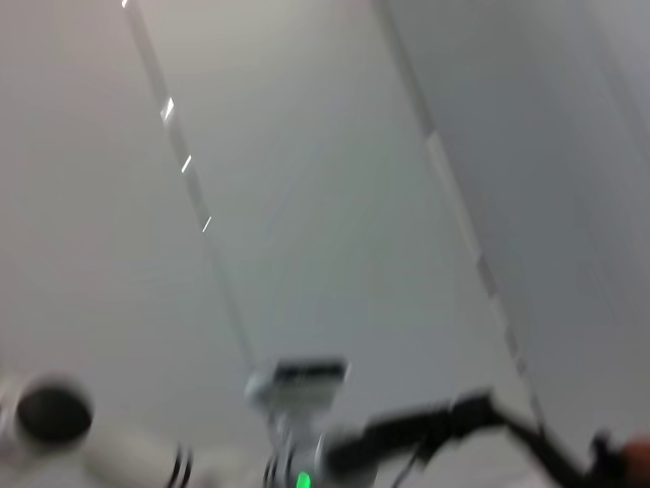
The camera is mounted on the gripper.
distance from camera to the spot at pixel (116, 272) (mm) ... 917
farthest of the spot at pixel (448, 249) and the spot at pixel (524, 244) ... spot at pixel (448, 249)
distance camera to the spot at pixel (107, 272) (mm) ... 914
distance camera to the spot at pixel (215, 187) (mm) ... 973
